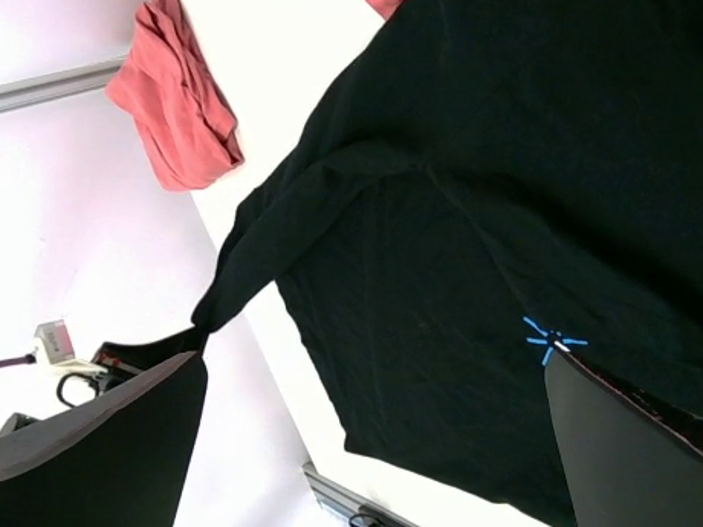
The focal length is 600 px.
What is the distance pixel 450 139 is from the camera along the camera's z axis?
1.273 ft

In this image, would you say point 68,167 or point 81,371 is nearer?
point 81,371

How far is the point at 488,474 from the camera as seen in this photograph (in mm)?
530

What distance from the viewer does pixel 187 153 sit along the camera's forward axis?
2.440 ft

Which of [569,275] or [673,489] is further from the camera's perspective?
[569,275]

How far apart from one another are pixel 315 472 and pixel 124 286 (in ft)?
1.445

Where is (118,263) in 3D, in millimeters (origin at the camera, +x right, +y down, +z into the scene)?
(-363, 1, 947)

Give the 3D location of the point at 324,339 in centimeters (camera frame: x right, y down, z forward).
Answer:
(-3.2, 9.3, 72.5)

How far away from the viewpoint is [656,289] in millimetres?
306

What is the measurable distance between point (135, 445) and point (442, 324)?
0.407 metres

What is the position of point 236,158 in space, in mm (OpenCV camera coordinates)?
(-135, -124, 716)

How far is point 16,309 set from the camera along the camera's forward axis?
0.877 meters

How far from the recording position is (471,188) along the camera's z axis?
380 mm

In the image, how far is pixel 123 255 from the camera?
3.116 feet

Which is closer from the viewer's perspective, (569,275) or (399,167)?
(569,275)

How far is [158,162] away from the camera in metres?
0.848

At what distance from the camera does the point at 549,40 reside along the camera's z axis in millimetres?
284

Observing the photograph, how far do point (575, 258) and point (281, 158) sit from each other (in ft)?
1.211

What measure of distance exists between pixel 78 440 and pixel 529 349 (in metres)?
0.371

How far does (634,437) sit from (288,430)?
3.295 feet

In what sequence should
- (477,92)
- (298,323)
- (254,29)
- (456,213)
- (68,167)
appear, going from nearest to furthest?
(477,92) < (456,213) < (254,29) < (298,323) < (68,167)

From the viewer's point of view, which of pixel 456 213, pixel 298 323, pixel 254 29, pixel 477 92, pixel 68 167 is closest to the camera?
pixel 477 92

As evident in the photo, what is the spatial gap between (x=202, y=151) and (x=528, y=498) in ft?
1.702
